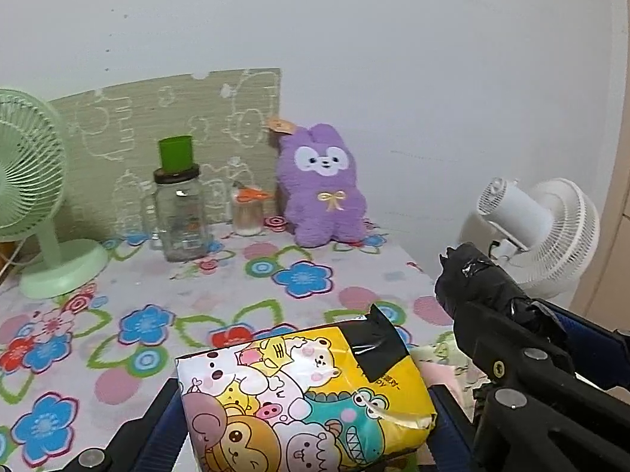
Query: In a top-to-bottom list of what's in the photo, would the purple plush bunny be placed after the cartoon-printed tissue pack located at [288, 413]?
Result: No.
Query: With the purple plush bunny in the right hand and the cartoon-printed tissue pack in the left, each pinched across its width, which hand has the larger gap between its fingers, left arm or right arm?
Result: Right arm.
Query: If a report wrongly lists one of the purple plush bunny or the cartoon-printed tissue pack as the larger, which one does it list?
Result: The cartoon-printed tissue pack.
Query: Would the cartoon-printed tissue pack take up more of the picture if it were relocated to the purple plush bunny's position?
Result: No.
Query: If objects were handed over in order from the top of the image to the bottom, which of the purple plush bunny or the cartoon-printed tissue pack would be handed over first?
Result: The purple plush bunny.
